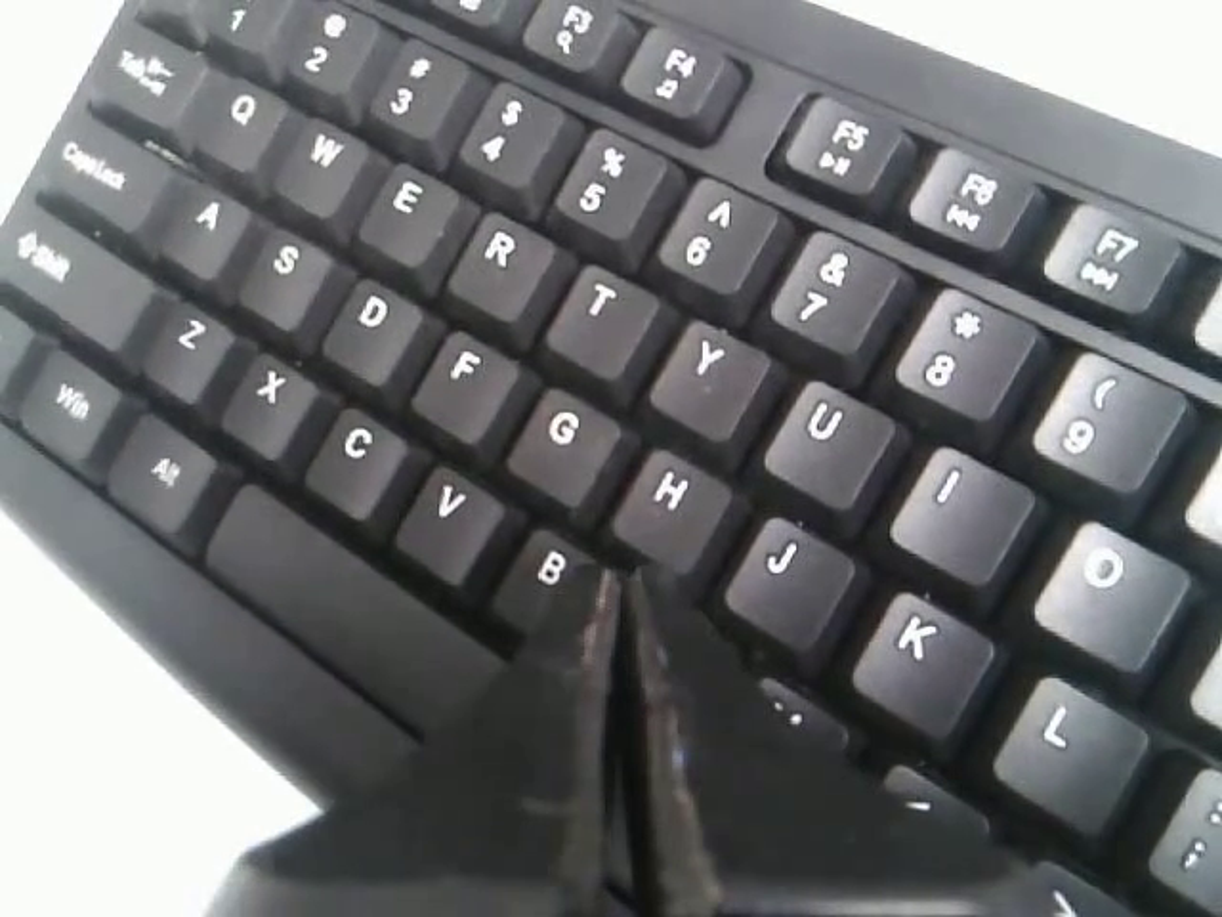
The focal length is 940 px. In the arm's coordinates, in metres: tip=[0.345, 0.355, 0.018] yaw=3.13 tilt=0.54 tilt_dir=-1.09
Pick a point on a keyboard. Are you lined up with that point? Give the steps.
Keyboard: pixel (413, 306)
Where the gripper would land: (644, 671)
Gap right in the picture ≈ -0.040 m
Gap up in the picture ≈ 0.055 m
Picture right, in the arm's axes = (cos(yaw), sin(yaw)) = (cos(3.13), sin(3.13)) = (-1.000, 0.012)
Picture up, in the arm's axes = (-sin(yaw), cos(yaw)) = (-0.012, -1.000)
Move = gap right × picture right + gap up × picture up = -0.040 × (-1.000, 0.012) + 0.055 × (-0.012, -1.000) = (0.039, -0.055) m
Target = tip + move = (0.345, 0.355) + (0.039, -0.055) = (0.384, 0.300) m
Distance to move = √(0.039² + (-0.055)²) = 0.067 m
Lined up (within 0.02 m)? 0.067 ≥ 0.02, so no
